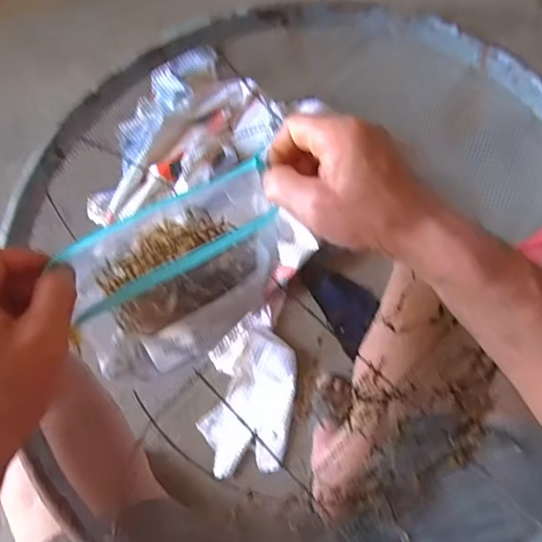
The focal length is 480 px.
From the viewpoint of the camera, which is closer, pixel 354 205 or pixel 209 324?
pixel 354 205

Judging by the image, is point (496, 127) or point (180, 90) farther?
point (180, 90)

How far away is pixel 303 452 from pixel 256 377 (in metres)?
0.15

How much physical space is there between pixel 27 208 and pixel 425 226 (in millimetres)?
335

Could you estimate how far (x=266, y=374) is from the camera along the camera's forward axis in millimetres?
879

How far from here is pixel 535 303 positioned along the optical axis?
0.27m

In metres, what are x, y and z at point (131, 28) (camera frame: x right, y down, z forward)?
(-0.476, -0.827, 1.653)

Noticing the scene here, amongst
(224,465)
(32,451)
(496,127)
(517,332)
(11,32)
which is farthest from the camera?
(11,32)

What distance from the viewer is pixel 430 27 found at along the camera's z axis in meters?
0.44

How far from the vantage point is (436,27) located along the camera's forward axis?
1.423 feet

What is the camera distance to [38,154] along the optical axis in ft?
1.38

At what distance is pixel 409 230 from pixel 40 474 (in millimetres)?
310

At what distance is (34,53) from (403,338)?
62.50 inches

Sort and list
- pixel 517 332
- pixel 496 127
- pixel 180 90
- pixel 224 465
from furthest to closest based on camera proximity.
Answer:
pixel 180 90 → pixel 224 465 → pixel 496 127 → pixel 517 332

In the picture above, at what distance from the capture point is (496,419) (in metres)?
0.41

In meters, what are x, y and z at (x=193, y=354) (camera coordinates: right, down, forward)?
(-0.061, 0.066, 0.380)

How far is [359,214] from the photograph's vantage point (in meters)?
0.28

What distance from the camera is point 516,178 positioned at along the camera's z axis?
0.47 metres

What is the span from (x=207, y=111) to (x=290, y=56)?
13.95 inches

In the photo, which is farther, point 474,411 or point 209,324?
point 474,411

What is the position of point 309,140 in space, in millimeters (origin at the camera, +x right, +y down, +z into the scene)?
(24, -82, 304)

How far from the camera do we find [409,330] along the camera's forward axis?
45.3 cm

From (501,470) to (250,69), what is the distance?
1.23 metres
